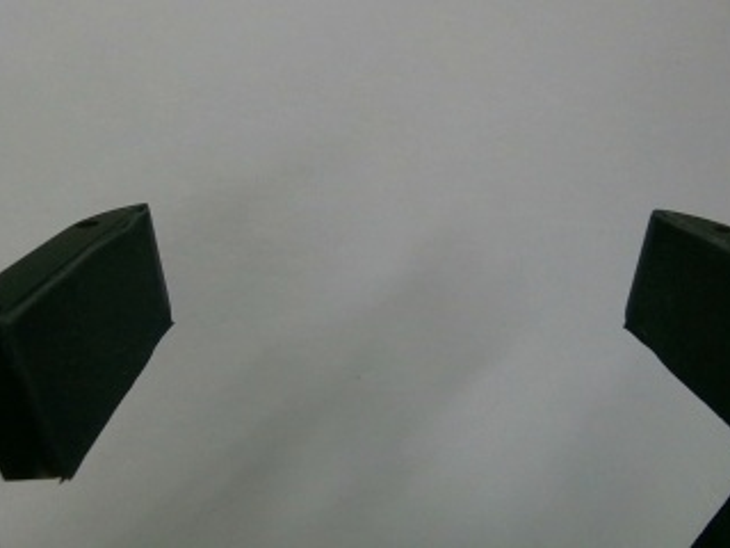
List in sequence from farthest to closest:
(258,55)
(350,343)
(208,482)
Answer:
1. (258,55)
2. (350,343)
3. (208,482)

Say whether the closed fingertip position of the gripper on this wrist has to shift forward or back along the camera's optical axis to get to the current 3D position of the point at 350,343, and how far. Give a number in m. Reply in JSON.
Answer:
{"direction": "forward", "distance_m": 0.059}

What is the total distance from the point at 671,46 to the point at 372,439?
0.250m

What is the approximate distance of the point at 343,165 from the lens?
201 mm

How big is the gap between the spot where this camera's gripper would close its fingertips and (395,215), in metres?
0.086

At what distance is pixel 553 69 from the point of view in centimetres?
23.7

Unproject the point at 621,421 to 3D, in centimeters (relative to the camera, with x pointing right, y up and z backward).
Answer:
(8.5, -4.9, -16.2)

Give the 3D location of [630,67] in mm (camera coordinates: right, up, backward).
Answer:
(131, 102, -242)

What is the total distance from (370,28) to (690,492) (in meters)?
0.229

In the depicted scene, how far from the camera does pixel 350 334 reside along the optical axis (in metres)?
0.168

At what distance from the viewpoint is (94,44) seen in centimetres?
22.0

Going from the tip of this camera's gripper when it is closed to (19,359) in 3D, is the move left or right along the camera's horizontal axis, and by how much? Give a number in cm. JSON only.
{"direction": "left", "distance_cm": 4.7}

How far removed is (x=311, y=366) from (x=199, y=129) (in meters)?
0.111

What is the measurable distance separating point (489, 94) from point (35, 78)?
19.6cm

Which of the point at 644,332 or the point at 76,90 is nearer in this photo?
the point at 644,332

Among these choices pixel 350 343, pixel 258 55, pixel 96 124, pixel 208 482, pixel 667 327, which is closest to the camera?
pixel 667 327

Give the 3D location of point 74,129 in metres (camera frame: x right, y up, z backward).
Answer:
(-0.117, 0.058, -0.198)

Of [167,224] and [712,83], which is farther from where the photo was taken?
[712,83]

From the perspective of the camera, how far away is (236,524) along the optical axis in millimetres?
140

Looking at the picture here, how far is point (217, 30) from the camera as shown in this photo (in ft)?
0.756

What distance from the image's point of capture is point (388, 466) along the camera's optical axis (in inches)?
5.91

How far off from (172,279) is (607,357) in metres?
0.155

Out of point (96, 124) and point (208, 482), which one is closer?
point (208, 482)

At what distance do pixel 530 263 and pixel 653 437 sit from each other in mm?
71

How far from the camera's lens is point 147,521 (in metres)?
0.139

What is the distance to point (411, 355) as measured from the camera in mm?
167

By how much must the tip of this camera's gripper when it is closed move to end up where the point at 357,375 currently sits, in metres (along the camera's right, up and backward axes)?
(-0.008, -0.038, -0.054)
